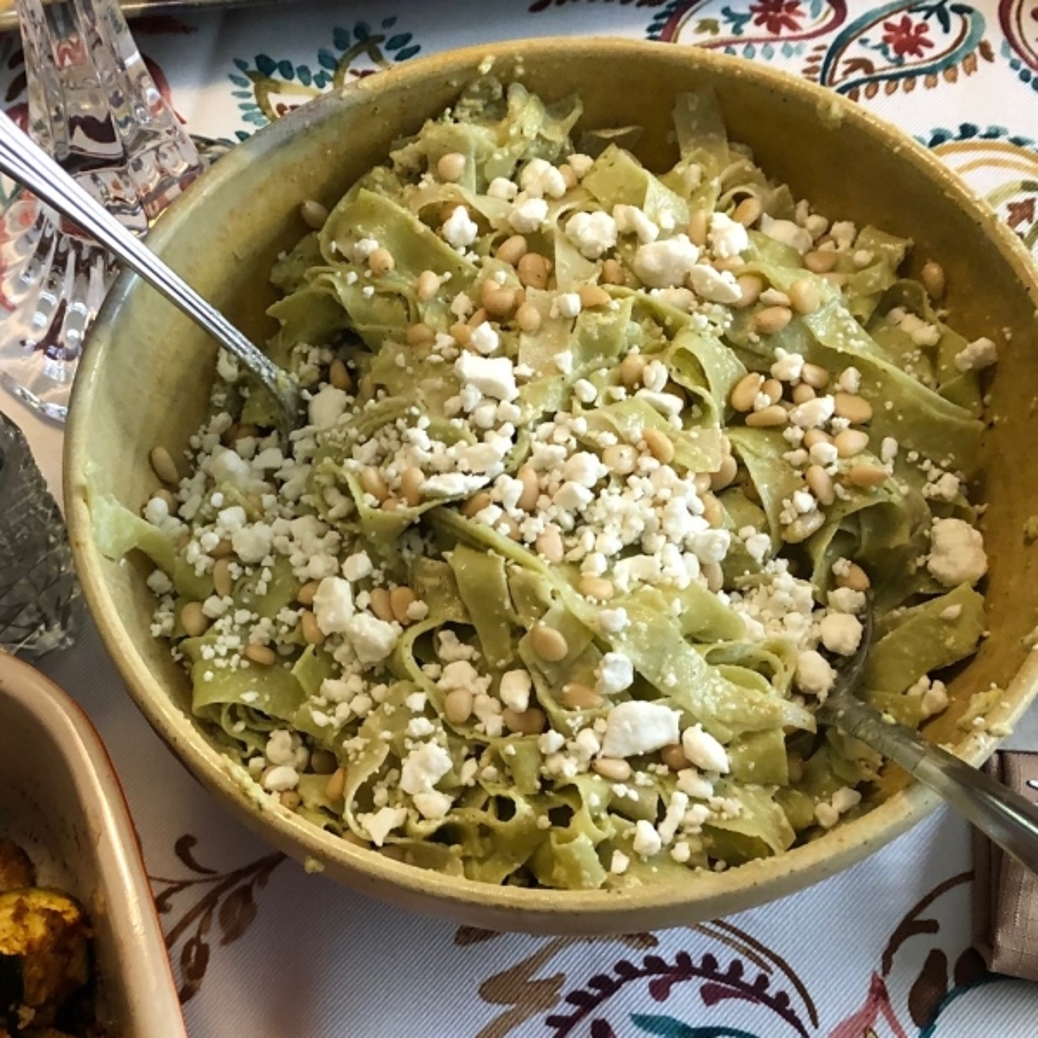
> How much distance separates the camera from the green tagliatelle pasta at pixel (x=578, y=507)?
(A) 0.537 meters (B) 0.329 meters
A
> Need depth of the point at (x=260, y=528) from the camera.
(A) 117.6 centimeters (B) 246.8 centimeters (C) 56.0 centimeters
C
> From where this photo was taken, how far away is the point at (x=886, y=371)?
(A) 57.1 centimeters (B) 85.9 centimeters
A
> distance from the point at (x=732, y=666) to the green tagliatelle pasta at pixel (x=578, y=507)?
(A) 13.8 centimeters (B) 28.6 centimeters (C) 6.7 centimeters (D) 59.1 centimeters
C
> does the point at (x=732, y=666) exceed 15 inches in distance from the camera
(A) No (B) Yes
B
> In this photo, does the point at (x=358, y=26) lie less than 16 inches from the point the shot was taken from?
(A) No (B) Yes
A
